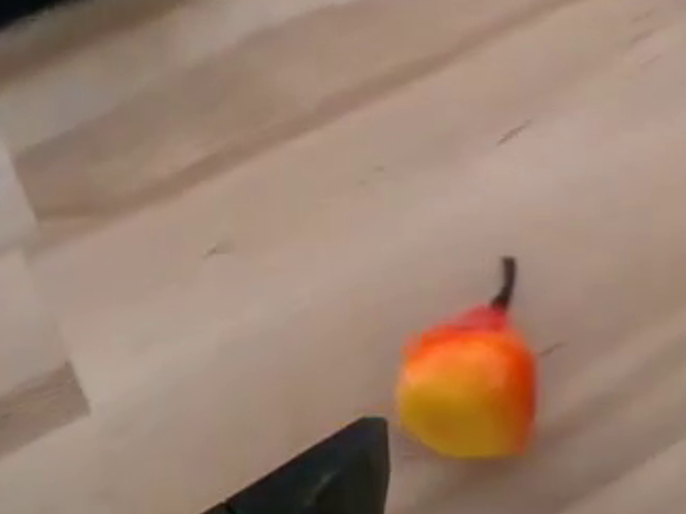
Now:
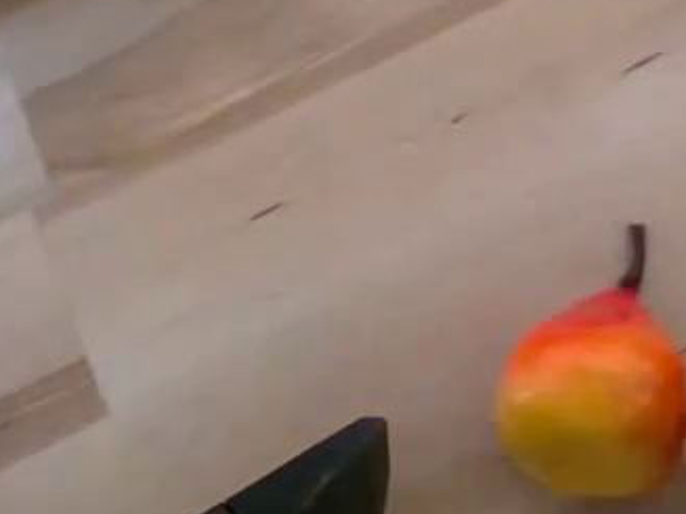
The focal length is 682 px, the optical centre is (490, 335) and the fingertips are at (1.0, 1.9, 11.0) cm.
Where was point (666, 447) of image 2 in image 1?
[523, 419]
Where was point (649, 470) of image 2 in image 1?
[512, 437]
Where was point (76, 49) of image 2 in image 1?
[60, 117]
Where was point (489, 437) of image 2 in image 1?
[398, 421]
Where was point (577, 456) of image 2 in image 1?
[459, 428]
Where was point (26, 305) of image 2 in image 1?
[18, 324]
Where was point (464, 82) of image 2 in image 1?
[380, 147]
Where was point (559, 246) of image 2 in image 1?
[449, 274]
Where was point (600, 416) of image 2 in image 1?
[475, 398]
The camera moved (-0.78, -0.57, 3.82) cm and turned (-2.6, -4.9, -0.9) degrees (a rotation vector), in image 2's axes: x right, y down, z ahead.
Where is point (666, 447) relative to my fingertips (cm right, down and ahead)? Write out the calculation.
In image 1: (523, 419)
Lens distortion: small
Corrected for the turn = (523, 419) rotated by (2.6, 4.9, 0.9) degrees = (580, 389)
Shift in x = 580 - 666 = -86 px
Pixels from centre = 580 - 490 = 90 px
Depth = (focal length · move right - pixels from centre · move ahead) / shift = (682 · (-0.78) - 90 · 3.82) / (-86) = (-531.96 - 343.8) / (-86) = -875.76 / (-86) = 10.2 cm
Right of the camera = (x - centre x) · depth / focal length = (666 - 490) · 10.2 / 682 = 2.6 cm
Down from the camera = (y - centre y) · depth / focal length = (447 - 335) · 10.2 / 682 = 1.7 cm
Offset = (right, down, depth) - fingertips = (2.6, 1.7, 10.2) - (1.0, 1.9, 11.0) = (1.6, -0.2, -0.8) cm
Would closing now pinch that exact spot? yes
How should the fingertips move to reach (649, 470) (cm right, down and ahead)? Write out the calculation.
In image 1: (512, 437)
Lens distortion: small
Corrected for the turn = (512, 437) rotated by (2.6, 4.9, 0.9) degrees = (569, 407)
Shift in x = 569 - 649 = -80 px
Pixels from centre = 569 - 490 = 79 px
Depth = (focal length · move right - pixels from centre · move ahead) / shift = (682 · (-0.78) - 79 · 3.82) / (-80) = (-531.96 - 301.78) / (-80) = -833.74 / (-80) = 10.4 cm
Right of the camera = (x - centre x) · depth / focal length = (649 - 490) · 10.4 / 682 = 2.4 cm
Down from the camera = (y - centre y) · depth / focal length = (470 - 335) · 10.4 / 682 = 2.1 cm
Offset = (right, down, depth) - fingertips = (2.4, 2.1, 10.4) - (1.0, 1.9, 11.0) = (1.4, 0.2, -0.6) cm
Would closing now pinch that exact spot? yes
